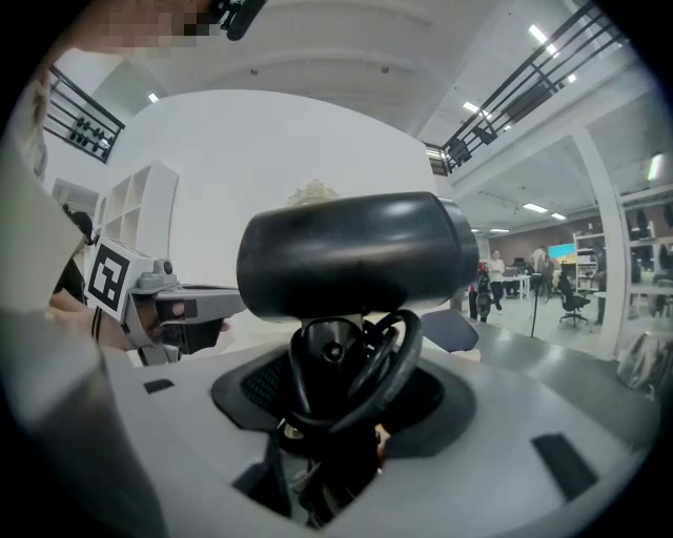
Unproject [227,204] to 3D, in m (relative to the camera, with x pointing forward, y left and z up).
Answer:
(0.784, 0.646, 0.349)

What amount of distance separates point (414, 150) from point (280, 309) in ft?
4.36

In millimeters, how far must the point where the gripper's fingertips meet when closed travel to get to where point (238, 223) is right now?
929

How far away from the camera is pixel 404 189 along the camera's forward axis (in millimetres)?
897

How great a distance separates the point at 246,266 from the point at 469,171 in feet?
10.72

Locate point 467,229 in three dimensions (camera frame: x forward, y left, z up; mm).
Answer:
(79, -76, 21)

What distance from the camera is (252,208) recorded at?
799 millimetres

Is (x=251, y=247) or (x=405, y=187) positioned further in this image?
(x=405, y=187)

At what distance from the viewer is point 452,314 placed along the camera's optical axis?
85.2 centimetres

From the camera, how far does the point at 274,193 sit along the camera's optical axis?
0.80 metres

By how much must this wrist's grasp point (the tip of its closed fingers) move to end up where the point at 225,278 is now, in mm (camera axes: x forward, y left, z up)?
(668, 622, -28)

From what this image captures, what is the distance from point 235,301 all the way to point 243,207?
2.766 feet

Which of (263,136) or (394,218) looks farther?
(263,136)

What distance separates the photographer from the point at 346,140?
857 mm

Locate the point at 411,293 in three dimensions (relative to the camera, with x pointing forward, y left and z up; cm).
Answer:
(8.2, -4.0, -1.6)

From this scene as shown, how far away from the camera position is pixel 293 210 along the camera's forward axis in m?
0.09

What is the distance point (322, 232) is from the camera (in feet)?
0.26

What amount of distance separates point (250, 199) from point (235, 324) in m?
0.71

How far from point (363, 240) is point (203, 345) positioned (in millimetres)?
243

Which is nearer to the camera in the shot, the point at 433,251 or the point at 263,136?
the point at 433,251

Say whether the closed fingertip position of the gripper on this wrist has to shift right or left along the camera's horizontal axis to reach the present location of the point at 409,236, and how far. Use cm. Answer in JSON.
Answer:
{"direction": "right", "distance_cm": 4.3}

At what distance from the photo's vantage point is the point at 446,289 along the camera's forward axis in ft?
0.27

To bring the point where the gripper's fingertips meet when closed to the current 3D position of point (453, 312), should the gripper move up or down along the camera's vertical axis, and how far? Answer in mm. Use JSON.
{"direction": "down", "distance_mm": 254}

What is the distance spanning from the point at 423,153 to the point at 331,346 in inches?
53.82

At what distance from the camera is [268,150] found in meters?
0.81
